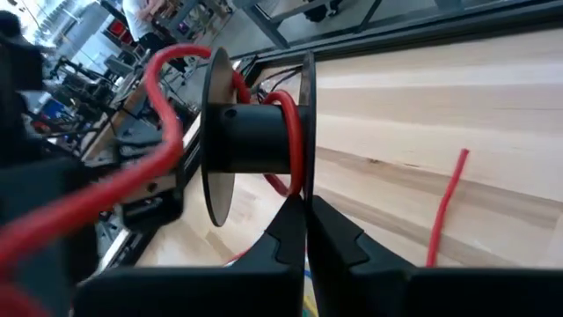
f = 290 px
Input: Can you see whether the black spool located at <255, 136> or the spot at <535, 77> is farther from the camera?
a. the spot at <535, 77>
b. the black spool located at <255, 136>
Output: a.
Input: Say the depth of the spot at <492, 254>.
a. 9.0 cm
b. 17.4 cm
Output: b.
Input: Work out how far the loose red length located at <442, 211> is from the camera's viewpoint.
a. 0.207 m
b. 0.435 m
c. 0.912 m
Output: a.
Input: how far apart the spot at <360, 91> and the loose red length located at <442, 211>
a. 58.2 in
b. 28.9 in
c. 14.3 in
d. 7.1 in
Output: d.
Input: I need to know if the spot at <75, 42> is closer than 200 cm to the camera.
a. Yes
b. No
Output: b.
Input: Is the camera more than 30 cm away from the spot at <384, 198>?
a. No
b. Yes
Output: a.
